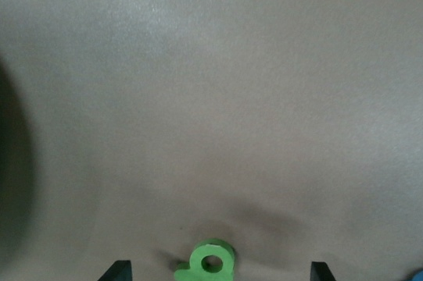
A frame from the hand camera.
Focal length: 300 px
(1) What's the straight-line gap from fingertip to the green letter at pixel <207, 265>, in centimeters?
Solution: About 1 centimeter.
